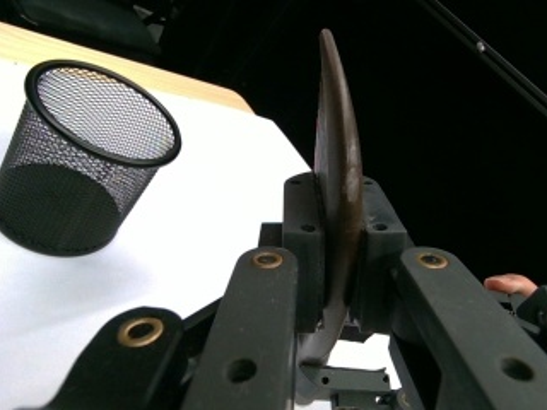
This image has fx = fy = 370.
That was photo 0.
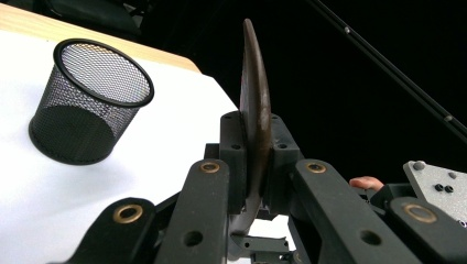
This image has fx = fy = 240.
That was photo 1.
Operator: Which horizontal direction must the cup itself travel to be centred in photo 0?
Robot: Right
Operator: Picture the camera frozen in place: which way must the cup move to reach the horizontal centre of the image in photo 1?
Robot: Right
